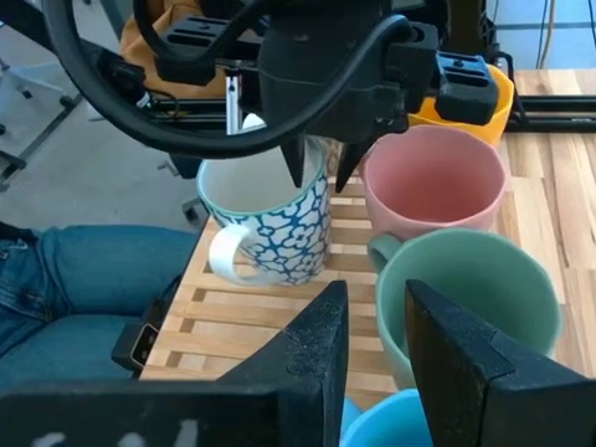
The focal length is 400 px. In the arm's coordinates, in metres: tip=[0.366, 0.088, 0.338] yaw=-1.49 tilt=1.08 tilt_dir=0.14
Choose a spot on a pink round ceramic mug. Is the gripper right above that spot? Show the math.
Pink round ceramic mug: pixel (431, 180)
Going straight down, the gripper lands at: (388, 393)
Error right in the image ≈ 0.043 m
Error up in the image ≈ 0.165 m
Image right, in the arm's axes = (cos(yaw), sin(yaw)) = (cos(-1.49), sin(-1.49)) = (0.081, -0.997)
Image up, in the arm's axes = (-sin(yaw), cos(yaw)) = (0.997, 0.081)
Move = error right · image right + error up · image up = 0.043 · (0.081, -0.997) + 0.165 · (0.997, 0.081) = (0.168, -0.030) m
Goal = tip + move = (0.366, 0.088) + (0.168, -0.030) = (0.534, 0.058) m
Length of the move = √(0.168² + (-0.030)²) = 0.171 m
Lined up (within 0.02 m)? 0.171 ≥ 0.02, so no
